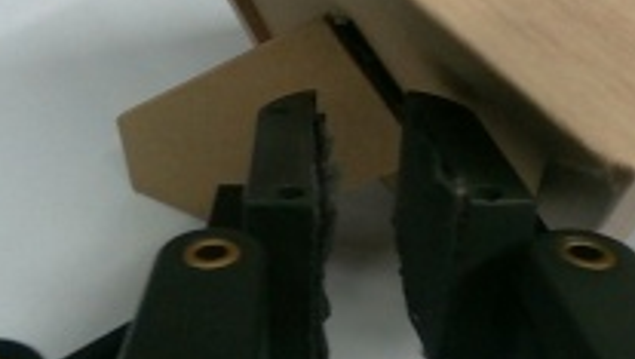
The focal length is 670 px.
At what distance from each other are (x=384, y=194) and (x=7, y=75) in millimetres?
121

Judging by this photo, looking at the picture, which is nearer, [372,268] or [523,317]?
[523,317]

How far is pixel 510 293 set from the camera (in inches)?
3.06

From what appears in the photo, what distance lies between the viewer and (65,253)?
171 millimetres

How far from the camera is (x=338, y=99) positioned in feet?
0.386

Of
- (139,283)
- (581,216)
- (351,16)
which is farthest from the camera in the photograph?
(139,283)

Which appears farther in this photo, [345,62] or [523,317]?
[345,62]

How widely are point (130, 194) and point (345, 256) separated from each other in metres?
0.061

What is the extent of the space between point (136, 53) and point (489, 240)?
0.164 metres

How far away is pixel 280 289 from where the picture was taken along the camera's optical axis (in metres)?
0.078

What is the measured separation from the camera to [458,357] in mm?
83

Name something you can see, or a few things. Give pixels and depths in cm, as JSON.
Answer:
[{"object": "thin wooden prop-up stand", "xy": [216, 130], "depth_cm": 14.9}]

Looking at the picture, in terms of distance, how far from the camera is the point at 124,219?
17.8 cm

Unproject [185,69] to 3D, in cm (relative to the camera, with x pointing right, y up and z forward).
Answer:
(-4.2, 3.5, 20.9)

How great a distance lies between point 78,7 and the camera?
0.220 m

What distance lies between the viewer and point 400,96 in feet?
0.367

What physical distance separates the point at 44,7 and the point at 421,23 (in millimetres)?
188

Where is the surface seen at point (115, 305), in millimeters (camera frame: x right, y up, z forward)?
(-50, -31, 165)
